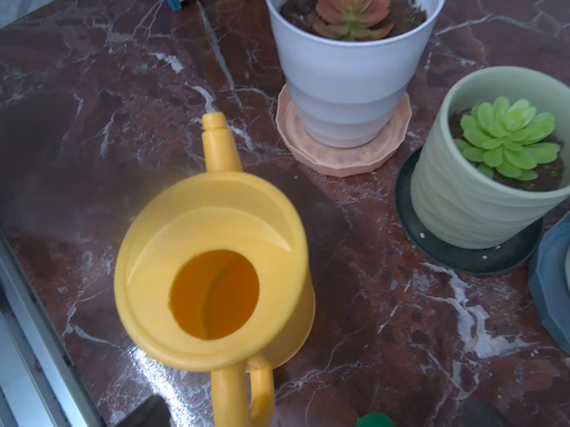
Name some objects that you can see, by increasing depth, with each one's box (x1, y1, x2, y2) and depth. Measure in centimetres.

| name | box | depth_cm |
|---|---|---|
| green succulent plant | [455, 96, 561, 181] | 20.6 |
| pink saucer | [276, 86, 412, 177] | 30.6 |

